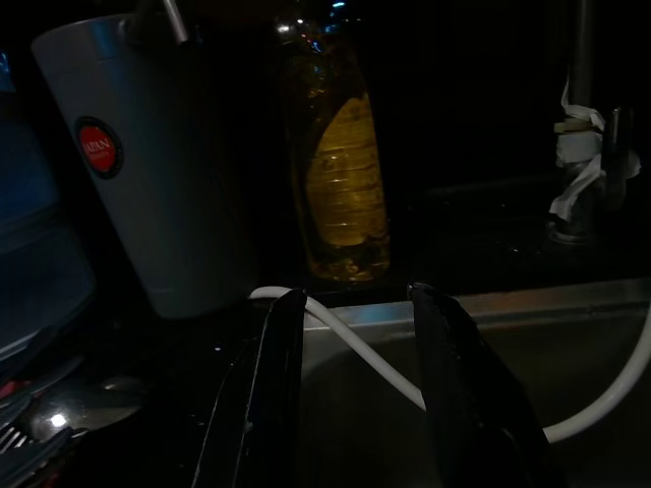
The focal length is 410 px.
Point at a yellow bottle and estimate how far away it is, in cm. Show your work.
Location: (336, 165)
Edges: (318, 35), (350, 280)
Size in the image = sqrt((350 - 318)**2 + (280 - 35)**2) = 247 px
Physical size ~ 20.7 cm
Distance = focal length * physical size / size in the image = 410 * 20.7 / 247 = 34.4 cm
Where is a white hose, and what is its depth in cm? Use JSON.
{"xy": [623, 385], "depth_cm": 30.0}
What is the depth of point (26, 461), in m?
0.200
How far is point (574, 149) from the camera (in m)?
0.320
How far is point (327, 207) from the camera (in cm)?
37.5
